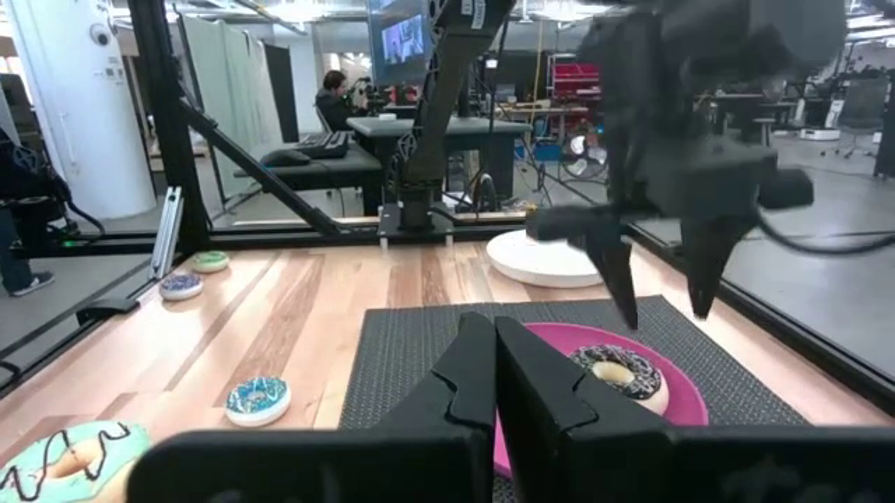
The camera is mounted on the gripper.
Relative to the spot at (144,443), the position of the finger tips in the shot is higher.
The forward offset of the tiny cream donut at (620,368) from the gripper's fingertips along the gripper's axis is 20.8 cm.
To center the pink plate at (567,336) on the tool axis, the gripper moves 9.8 cm right and 16.4 cm down.
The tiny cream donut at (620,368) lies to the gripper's right.
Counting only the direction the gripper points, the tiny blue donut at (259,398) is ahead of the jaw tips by 19.7 cm.
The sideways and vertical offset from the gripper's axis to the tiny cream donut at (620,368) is 12.3 cm right and 15.3 cm down.
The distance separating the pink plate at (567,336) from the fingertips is 33.6 cm.
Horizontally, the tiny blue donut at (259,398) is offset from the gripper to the left.
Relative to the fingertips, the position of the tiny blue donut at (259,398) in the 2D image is lower.
